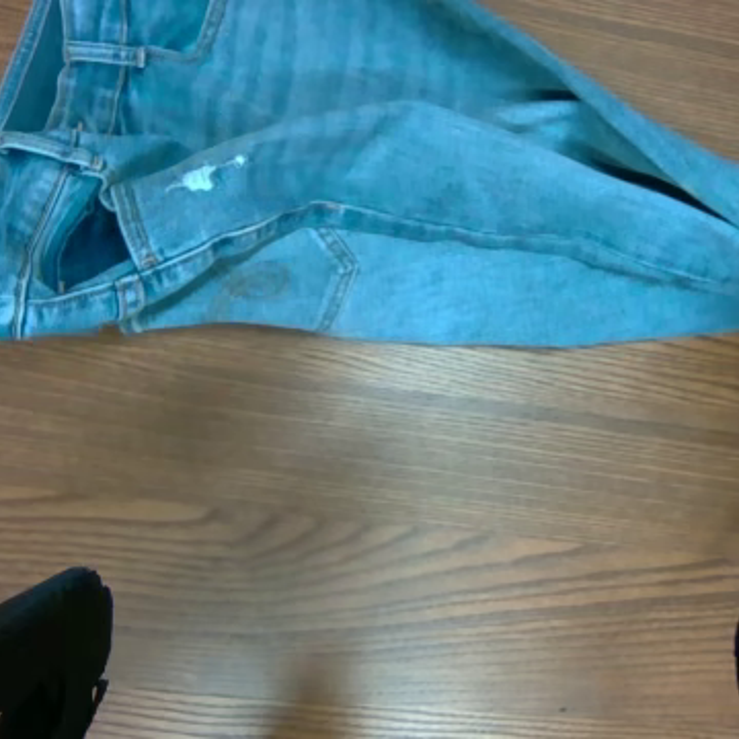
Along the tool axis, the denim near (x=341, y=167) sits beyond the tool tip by 356 millimeters.
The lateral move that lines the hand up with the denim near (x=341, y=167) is 54 millimeters left.
